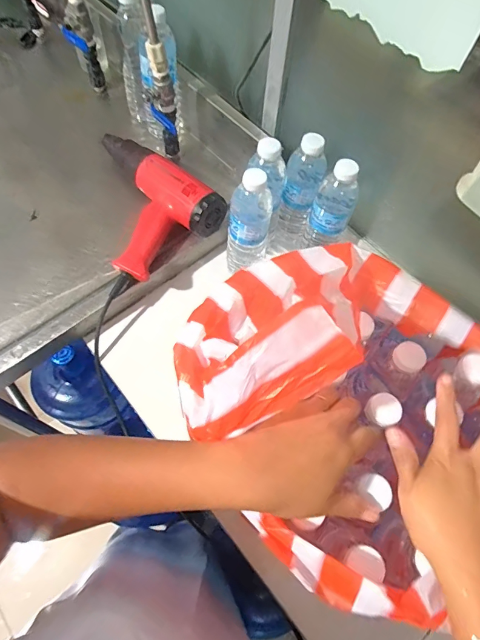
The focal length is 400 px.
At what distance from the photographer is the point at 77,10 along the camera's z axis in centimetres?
70.4

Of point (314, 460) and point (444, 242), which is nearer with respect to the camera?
point (314, 460)

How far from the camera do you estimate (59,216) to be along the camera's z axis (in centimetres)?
70.0

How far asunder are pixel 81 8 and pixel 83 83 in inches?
5.08

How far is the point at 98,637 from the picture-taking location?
9.28 inches

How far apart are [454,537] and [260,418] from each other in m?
0.170

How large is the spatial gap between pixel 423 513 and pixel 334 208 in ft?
1.337

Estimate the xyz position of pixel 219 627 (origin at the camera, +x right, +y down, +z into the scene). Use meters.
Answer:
(-0.020, 0.297, 0.386)

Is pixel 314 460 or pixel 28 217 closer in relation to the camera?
pixel 314 460

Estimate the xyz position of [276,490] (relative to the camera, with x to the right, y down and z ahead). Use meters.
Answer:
(0.027, 0.126, 0.294)

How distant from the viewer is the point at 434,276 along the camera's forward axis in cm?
63.2

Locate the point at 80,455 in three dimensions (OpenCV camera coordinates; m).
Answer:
(-0.120, 0.102, 0.301)

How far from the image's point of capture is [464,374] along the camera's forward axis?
40.5 centimetres

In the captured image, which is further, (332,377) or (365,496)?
(365,496)

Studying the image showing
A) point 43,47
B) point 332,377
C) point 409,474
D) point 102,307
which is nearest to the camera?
point 332,377

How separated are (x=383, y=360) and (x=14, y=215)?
0.639m

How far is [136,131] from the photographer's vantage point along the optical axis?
32.29 inches

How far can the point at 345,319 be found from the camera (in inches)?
11.78

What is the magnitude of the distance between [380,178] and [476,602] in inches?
20.60

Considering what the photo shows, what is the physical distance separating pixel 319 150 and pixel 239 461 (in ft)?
1.455

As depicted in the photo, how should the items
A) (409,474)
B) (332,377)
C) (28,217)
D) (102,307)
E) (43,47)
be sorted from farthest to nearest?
(43,47), (28,217), (102,307), (409,474), (332,377)

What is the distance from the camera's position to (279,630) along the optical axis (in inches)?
33.63

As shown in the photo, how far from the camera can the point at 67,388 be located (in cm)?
105.6
